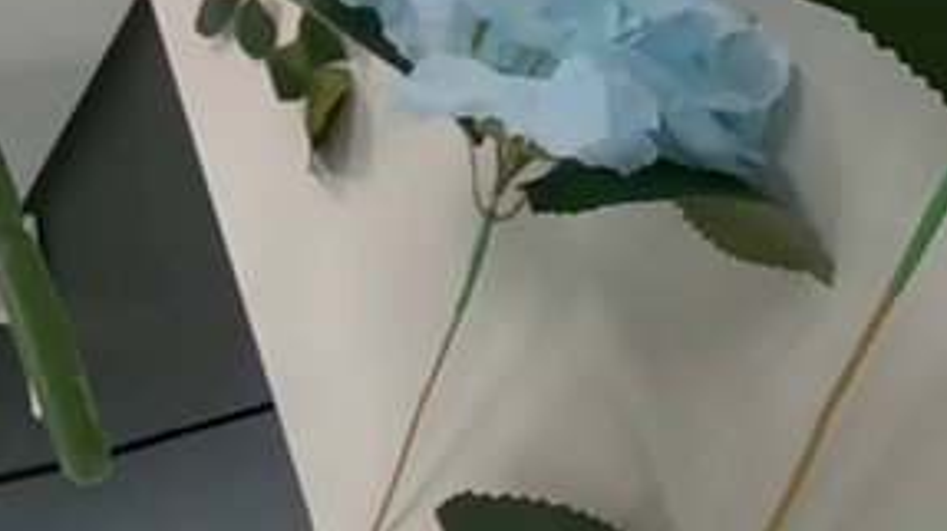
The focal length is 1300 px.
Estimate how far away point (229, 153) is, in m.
0.734
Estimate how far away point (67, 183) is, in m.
3.300
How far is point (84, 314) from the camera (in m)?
3.030
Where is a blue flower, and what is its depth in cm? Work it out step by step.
Location: (552, 24)
Opposite edges: (381, 15), (776, 45)
Size in pixels = sqrt((776 - 381)^2 + (45 - 15)^2) = 396 px
Real size: about 12.6 cm
Depth = focal length * real size / size in pixels = 1300 * 12.6 / 396 = 41.4 cm
